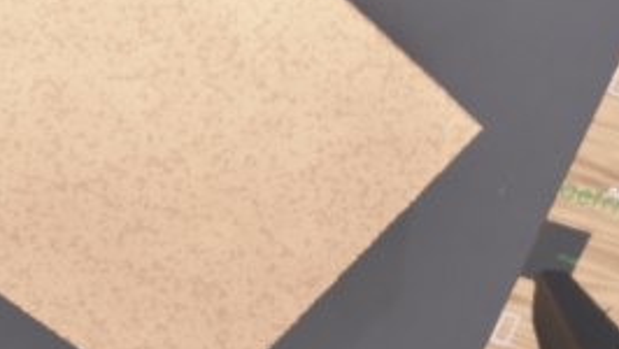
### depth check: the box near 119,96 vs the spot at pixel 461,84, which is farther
The spot at pixel 461,84.

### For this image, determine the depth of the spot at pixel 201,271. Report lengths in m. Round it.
Roughly 0.23 m.

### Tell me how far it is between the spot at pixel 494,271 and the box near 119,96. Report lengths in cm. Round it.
Roughly 13 cm.

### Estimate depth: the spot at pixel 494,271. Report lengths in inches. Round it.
Roughly 12 in.

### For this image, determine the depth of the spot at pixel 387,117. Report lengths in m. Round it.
Roughly 0.23 m.

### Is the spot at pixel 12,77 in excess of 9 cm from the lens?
Yes.

